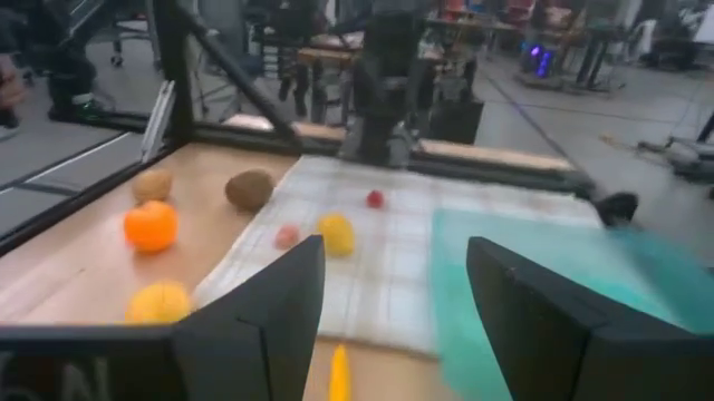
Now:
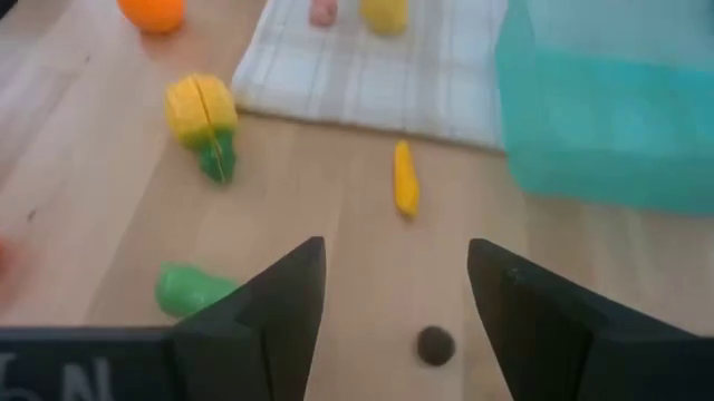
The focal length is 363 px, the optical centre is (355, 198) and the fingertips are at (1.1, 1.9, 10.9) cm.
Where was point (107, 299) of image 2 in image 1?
out of view
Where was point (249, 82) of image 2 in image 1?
[214, 286]
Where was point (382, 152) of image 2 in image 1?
[321, 355]
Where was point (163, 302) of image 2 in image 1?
out of view
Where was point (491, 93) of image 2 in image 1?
[426, 303]
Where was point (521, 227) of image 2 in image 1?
out of view
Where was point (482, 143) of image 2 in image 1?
[416, 348]
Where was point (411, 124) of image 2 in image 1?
[350, 329]
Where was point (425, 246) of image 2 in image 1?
out of view
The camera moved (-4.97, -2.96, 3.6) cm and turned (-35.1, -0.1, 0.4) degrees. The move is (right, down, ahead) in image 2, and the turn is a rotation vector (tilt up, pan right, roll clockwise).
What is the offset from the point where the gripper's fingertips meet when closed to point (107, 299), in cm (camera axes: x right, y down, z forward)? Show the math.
Match in image 1: out of view, so can't triangulate
Estimated depth ≈ 22.7 cm
Right of the camera ≈ -15.7 cm
Down from the camera ≈ 6.4 cm
From the fingertips = (right, down, depth) - fingertips = (-15.7, 6.4, 22.7) - (1.1, 1.9, 10.9) = (-16.8, 4.5, 11.8) cm
Between the fingers? no
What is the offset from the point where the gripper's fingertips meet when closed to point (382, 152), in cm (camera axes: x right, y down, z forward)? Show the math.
Match in image 1: (321, 355)
Lens distortion: small
With the camera's turn undone = (321, 355) rotated by (35.1, 0.1, -0.4) degrees = (324, 123)
Parallax in x = 324 - 382 = -58 px
Pixels from centre = 324 - 355 = -31 px
Depth = (focal length * move right - pixels from centre * move ahead) / parallax = (363 * (-4.97) - (-31) * 3.6) / (-58) = (-1804.11 - (-111.6)) / (-58) = -1692.51 / (-58) = 29.2 cm
Right of the camera = (x - centre x) * depth / focal length = (382 - 355) * 29.2 / 363 = 2.2 cm
Down from the camera = (y - centre y) * depth / focal length = (152 - 198) * 29.2 / 363 = -3.7 cm
From the fingertips = (right, down, depth) - fingertips = (2.2, -3.7, 29.2) - (1.1, 1.9, 10.9) = (1.1, -5.6, 18.3) cm
Between the fingers? no
